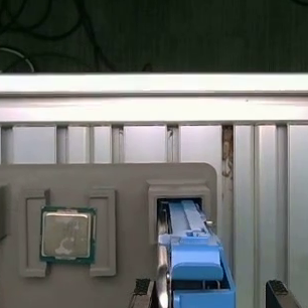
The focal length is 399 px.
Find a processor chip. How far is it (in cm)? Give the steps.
Pixel: (66, 236)
Edge pixels: (41, 234), (95, 235)
Size in pixels = √((95 - 41)² + (235 - 234)²) = 54 px
Physical size ≈ 3.7 cm
Depth = focal length × physical size / size in pixels = 399 × 3.7 / 54 = 27.3 cm
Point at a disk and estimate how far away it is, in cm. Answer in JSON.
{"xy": [197, 292], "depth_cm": 13.2}
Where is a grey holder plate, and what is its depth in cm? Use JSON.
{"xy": [123, 186], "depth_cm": 27.9}
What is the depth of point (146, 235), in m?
0.279
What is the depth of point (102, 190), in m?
0.271
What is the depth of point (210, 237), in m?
0.155
